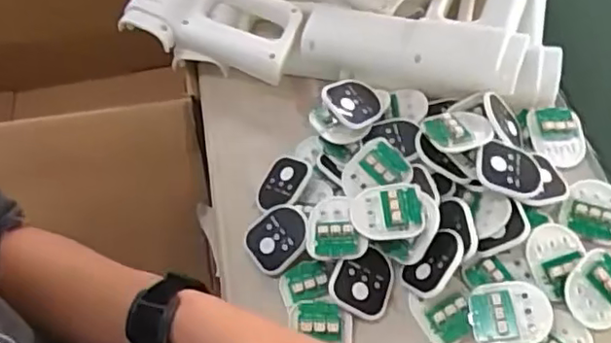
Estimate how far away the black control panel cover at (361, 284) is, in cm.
49.3
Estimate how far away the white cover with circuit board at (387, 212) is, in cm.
49.8
